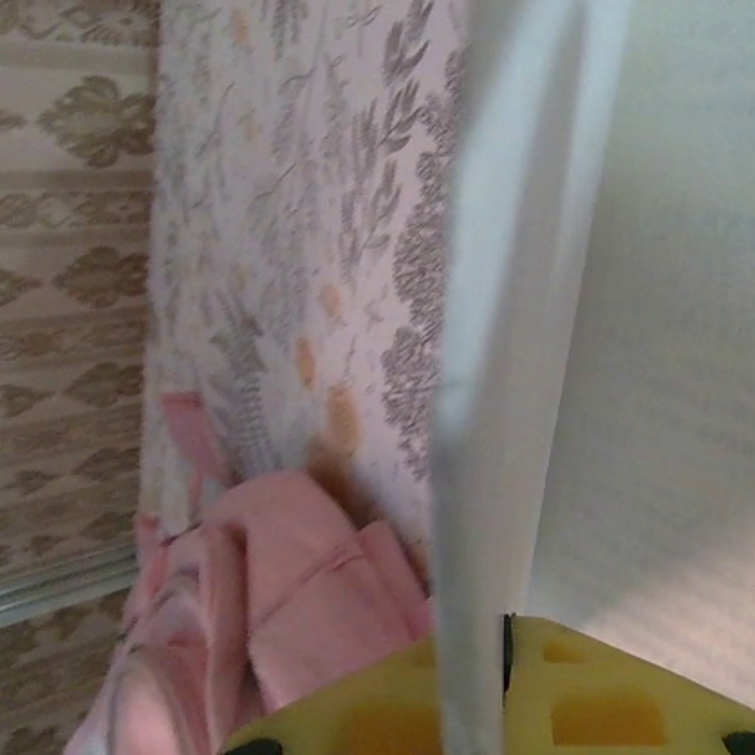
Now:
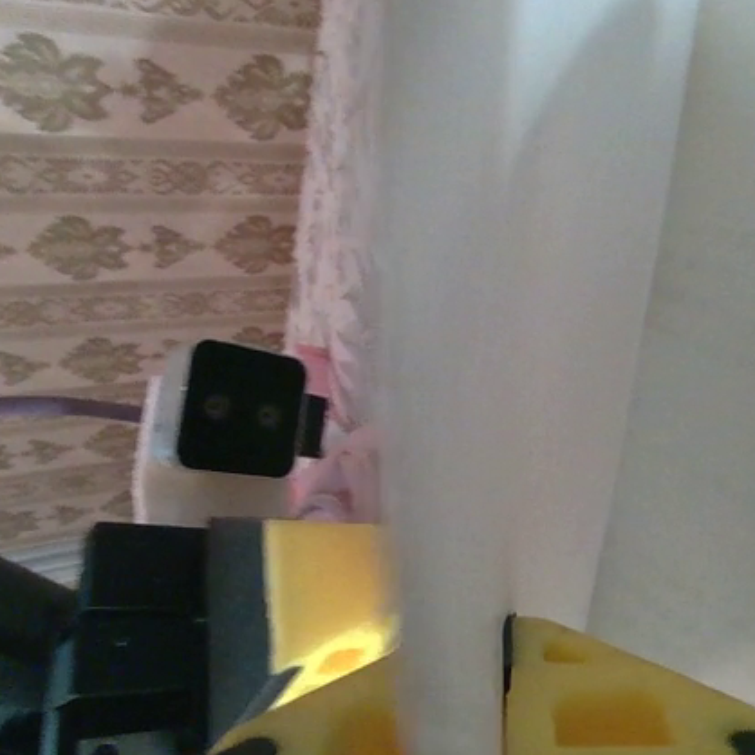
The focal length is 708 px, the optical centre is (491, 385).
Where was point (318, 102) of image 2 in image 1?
[165, 128]
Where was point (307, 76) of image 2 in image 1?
[149, 99]
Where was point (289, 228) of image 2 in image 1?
[140, 258]
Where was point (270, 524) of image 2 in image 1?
moved
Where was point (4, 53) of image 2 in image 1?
out of view
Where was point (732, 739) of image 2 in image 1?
on the gripper
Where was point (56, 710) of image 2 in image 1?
out of view
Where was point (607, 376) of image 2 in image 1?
[523, 472]
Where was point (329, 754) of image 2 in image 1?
on the gripper
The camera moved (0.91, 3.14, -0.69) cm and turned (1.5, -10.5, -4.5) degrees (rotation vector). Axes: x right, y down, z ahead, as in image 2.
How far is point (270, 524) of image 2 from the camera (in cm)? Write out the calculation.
In image 1: it moved, so can't triangulate
Depth ≈ 16.1 cm
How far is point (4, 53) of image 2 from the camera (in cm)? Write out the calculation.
In image 1: out of view, so can't triangulate
Depth ≈ 42.4 cm
